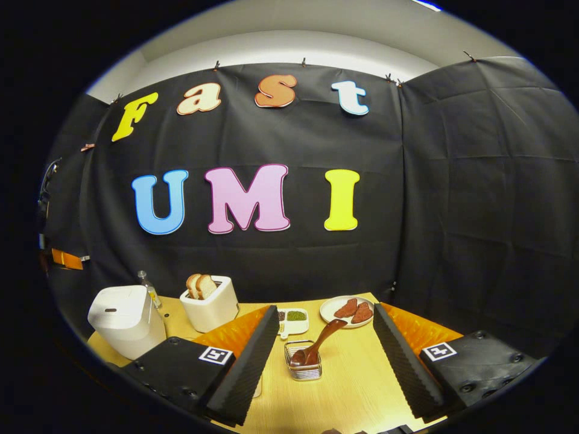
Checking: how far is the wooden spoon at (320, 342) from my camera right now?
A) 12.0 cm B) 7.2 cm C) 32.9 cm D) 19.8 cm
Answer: C
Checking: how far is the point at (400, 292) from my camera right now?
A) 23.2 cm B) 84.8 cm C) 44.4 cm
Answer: B
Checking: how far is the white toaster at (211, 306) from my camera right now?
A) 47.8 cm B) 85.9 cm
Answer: A
